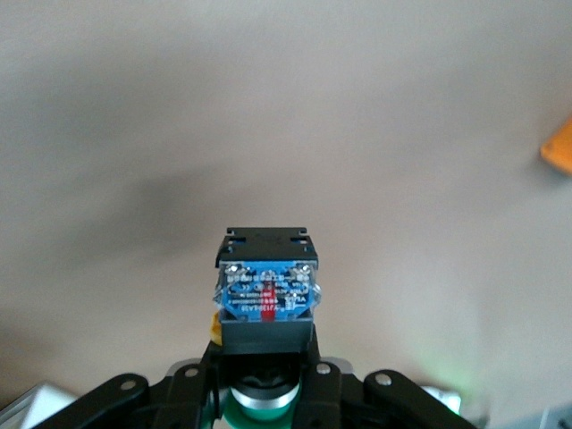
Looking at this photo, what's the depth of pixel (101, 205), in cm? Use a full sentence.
In camera coordinates, pixel (101, 205) has a depth of 29.5 cm.
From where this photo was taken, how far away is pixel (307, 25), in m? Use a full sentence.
Measured from the camera, pixel (307, 25) is 0.248 m away.
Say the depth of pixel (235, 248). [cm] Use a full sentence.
In camera coordinates, pixel (235, 248) has a depth of 13.0 cm.
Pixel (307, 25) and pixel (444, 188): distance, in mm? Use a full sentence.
distance from pixel (307, 25) to pixel (444, 188) is roughly 206 mm
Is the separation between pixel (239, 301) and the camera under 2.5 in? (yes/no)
No.
